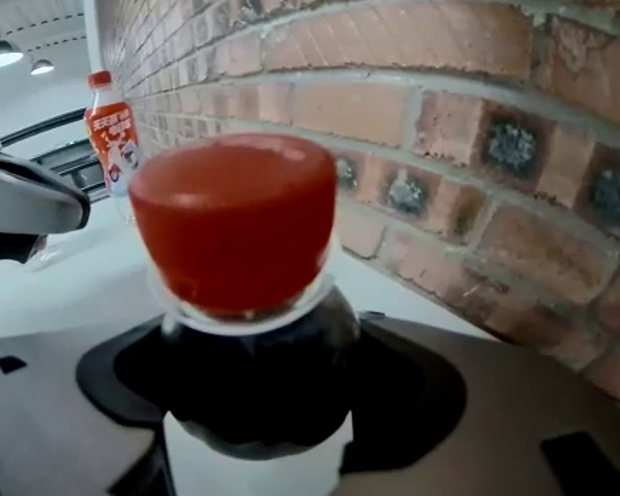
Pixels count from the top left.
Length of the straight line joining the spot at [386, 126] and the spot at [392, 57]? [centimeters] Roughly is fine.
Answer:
The straight-line distance between the spot at [386, 126] and the spot at [392, 57] is 5 centimetres.
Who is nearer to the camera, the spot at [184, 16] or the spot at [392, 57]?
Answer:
In this photo, of the spot at [184, 16] and the spot at [392, 57], the one closer to the camera is the spot at [392, 57].
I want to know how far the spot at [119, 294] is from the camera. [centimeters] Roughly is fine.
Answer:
The camera is separated from the spot at [119, 294] by 17 centimetres.
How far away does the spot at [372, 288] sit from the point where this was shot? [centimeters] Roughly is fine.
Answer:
From the lens, the spot at [372, 288] is about 22 centimetres away.
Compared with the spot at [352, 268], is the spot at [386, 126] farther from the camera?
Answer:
no
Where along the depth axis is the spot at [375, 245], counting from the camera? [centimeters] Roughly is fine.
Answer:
The spot at [375, 245] has a depth from the camera of 22 centimetres.
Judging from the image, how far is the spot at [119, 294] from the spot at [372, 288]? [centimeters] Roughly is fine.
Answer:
From the spot at [119, 294] to the spot at [372, 288] it is 26 centimetres.
